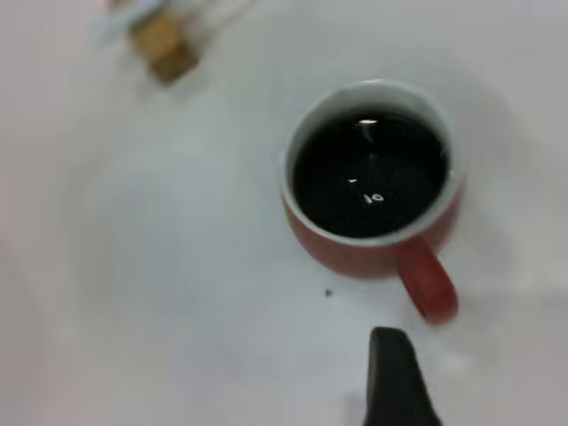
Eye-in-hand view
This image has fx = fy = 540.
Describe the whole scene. A red mug with a pale rim, filled with dark liquid, sits on a whitish surface with its handle pointing toward the lower right. A blurry tan, block-like object with something pale blue beside it is at the upper left. A dark gripper finger reaches in from the bottom edge.
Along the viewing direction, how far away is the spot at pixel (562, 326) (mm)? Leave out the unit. 302
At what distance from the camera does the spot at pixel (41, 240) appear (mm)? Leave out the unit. 352
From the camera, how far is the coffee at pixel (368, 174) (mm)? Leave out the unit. 325
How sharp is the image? The image is soft and blurry overall, especially toward the upper left.
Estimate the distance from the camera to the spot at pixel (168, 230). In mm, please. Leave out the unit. 341
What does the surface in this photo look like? It is a plain, pale whitish surface that is mostly bare.
